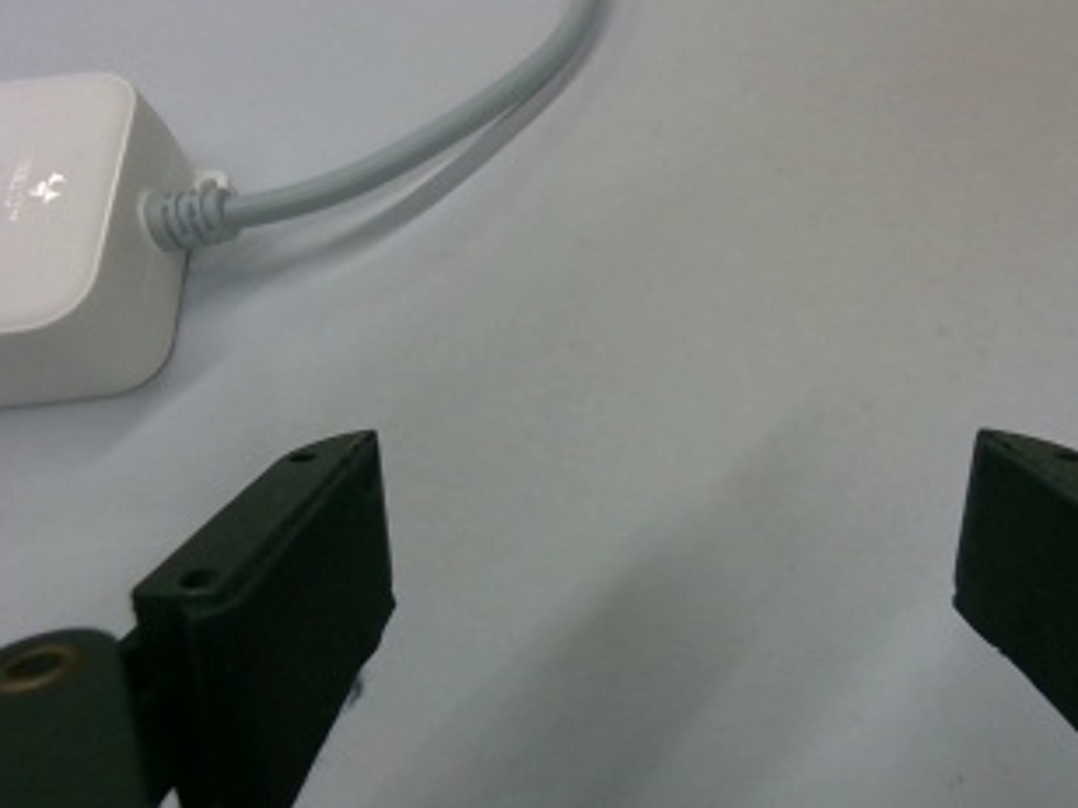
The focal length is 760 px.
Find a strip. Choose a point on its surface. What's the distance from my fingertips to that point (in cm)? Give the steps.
Where the fingertips would meet: at (681, 470), depth ≈ 11.4 cm
Strip: at (8, 246), depth ≈ 15.3 cm
Forward = object depth − fingertip depth = 15.3 − 11.4 = 3.9 cm
Right of the fingertips ≈ -13.3 cm
Down from the fingertips ≈ -4.3 cm
Distance = √(forward² + right² + down²) = √(3.9² + (-13.3)² + (-4.3)²) = 14.5 cm
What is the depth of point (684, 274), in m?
0.18
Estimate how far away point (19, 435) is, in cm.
16.9
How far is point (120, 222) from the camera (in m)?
0.16
